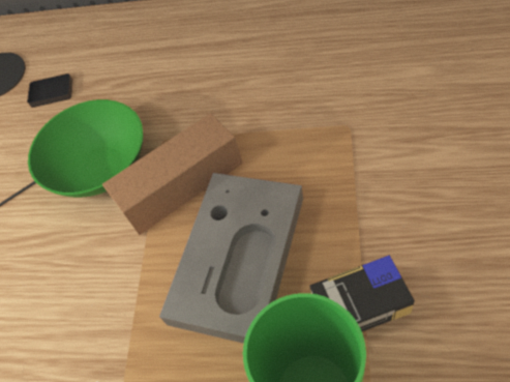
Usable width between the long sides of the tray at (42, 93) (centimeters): 4.3
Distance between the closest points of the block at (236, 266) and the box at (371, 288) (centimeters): 3.7
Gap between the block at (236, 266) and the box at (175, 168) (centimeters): 0.6
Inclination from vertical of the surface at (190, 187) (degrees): 0
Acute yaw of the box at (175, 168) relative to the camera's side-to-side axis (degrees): 37
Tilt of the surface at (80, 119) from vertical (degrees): 30
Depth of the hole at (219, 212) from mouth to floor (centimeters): 2.6
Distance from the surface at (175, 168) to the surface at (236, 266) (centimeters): 13.6
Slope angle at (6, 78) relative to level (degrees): 0
